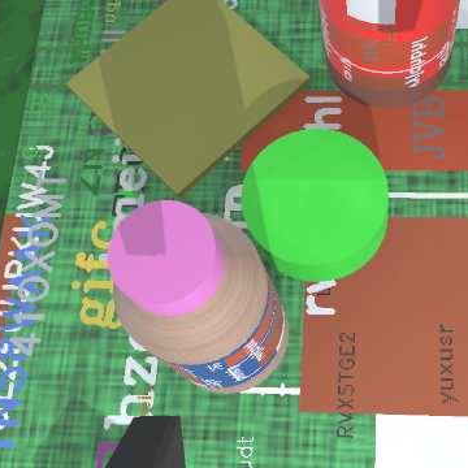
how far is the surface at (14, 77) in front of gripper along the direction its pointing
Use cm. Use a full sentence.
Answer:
For the fingertips to be even with the surface at (14, 77), the arm must advance 22.5 cm.
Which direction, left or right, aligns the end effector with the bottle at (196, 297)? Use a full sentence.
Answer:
The lateral correction needed for the bottle at (196, 297) is to the left.
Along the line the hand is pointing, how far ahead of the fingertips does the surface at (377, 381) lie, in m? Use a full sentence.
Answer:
Measured along the approach axis, the fingertips are short of the surface at (377, 381) by 0.130 m.
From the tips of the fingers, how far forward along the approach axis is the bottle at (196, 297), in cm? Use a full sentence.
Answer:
The remaining forward travel before the fingers are even with the bottle at (196, 297) is 6.0 cm.
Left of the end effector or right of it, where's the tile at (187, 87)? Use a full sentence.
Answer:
With respect to the fingers, the tile at (187, 87) is located on the left.
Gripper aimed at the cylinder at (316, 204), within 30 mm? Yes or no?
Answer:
yes
